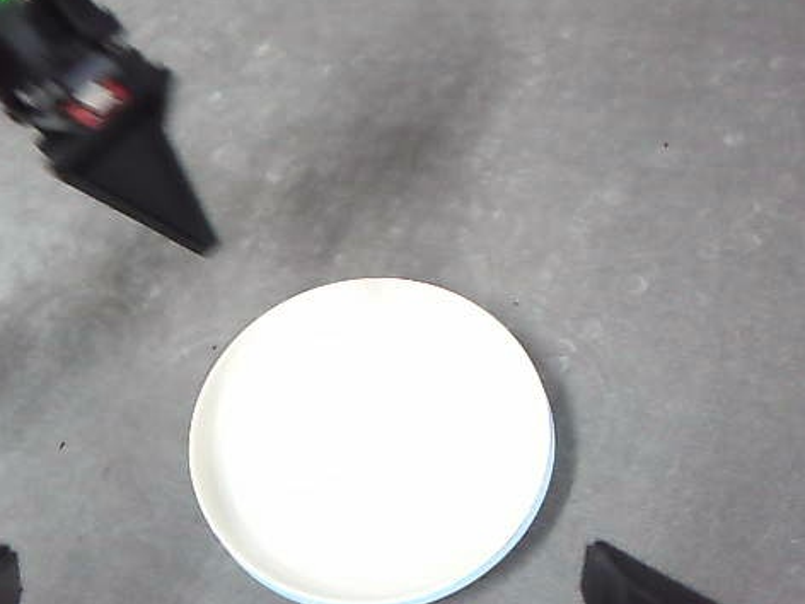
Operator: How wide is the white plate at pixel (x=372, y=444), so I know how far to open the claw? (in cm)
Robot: approx. 20.3 centimetres
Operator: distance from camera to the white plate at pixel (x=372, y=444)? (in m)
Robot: approx. 0.458 metres
